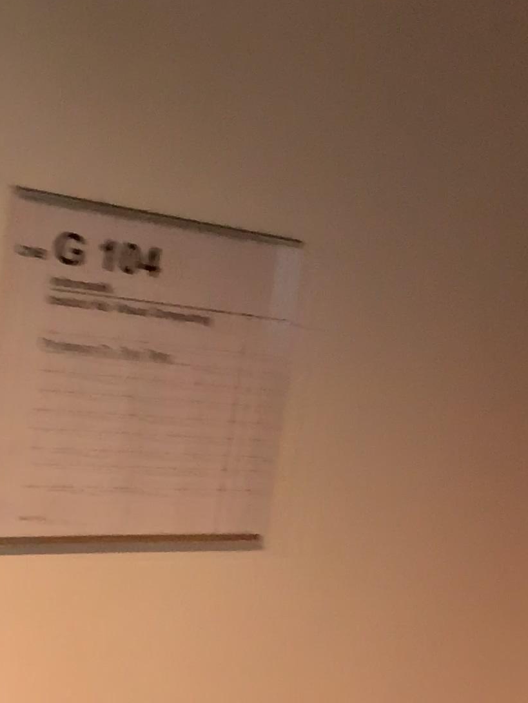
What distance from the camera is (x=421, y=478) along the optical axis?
82 centimetres

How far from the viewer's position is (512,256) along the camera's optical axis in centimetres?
85

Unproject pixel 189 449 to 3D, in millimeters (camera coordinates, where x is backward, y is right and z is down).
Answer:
(-691, -50, 66)

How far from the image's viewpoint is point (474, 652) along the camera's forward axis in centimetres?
88

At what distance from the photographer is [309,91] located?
713 millimetres

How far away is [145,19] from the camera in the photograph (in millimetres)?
637

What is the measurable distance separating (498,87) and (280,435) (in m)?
0.33

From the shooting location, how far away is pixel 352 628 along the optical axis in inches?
31.5

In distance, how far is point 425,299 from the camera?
0.80 metres

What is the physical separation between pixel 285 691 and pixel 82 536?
0.22 meters

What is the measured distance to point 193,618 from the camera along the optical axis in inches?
28.2

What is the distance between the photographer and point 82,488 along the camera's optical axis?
2.14 ft

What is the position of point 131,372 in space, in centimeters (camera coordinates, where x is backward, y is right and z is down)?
(-66, -9, 1)

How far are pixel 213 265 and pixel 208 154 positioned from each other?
0.24 ft

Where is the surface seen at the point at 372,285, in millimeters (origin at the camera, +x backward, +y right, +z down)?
(-766, 81, -49)
